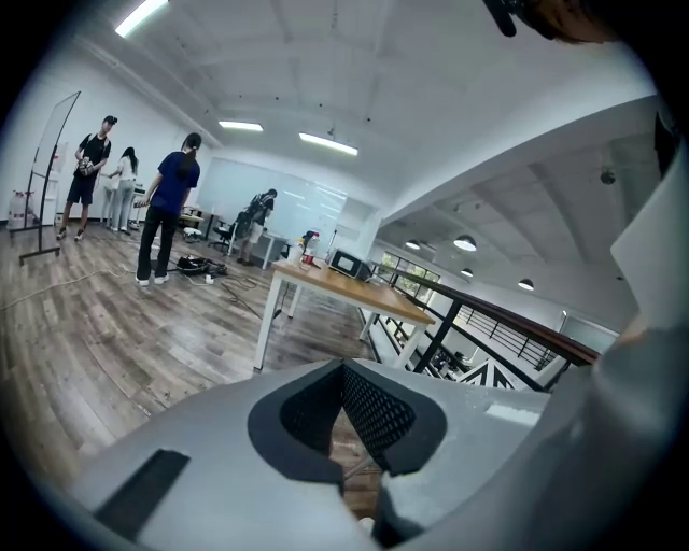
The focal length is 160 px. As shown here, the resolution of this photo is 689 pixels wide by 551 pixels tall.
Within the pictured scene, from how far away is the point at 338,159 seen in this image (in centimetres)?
375.7

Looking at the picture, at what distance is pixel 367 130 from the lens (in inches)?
111.41

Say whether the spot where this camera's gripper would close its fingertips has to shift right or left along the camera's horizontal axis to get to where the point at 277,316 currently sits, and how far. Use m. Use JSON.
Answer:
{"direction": "left", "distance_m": 0.780}

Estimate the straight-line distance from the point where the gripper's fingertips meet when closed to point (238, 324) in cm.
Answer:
162.2

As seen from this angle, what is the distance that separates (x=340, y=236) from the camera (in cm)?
650.3

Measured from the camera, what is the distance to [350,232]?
642.9 centimetres

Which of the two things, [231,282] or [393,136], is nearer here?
[231,282]

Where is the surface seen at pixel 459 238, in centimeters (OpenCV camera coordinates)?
(261.3, -90.2, 321.7)

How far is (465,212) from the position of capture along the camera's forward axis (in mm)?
3998

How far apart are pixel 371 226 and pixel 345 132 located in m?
2.534

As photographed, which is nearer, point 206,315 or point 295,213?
point 206,315

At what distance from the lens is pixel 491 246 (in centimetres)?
493.0

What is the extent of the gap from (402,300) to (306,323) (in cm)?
119.8

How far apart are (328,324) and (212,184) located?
207.94 inches

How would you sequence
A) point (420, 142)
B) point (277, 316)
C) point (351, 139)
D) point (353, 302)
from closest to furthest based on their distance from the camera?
point (353, 302), point (277, 316), point (420, 142), point (351, 139)

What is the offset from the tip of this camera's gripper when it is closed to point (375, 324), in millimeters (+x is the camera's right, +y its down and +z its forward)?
(468, 677, 2347)

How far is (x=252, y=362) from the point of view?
1015 mm

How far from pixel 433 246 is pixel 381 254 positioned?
2.241 m

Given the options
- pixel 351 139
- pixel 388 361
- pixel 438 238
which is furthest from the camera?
pixel 438 238

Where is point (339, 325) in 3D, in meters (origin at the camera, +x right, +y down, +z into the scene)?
(-0.069, 0.663, 2.195)

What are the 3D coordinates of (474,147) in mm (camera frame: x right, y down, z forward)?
(1335, -1342, 1138)

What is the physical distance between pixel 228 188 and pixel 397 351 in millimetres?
5566

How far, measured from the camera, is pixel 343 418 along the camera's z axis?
33.75 inches

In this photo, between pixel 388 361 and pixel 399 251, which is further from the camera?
pixel 399 251

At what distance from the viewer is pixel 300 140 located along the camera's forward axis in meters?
3.589

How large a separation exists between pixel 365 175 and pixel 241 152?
3735 millimetres

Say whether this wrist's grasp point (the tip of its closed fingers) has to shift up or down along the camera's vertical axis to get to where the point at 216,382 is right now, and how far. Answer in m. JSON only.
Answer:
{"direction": "down", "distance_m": 0.574}
